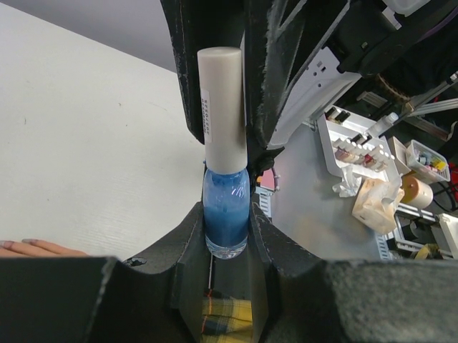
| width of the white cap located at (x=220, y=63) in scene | 1.3cm |
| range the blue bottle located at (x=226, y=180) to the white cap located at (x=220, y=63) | 4.5cm |
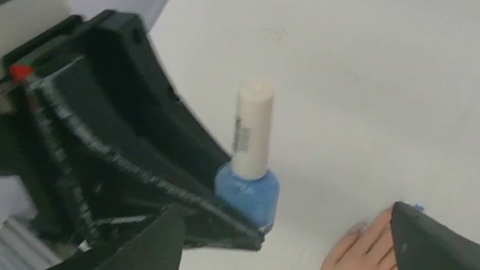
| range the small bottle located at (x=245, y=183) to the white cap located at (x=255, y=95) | 4.7cm |
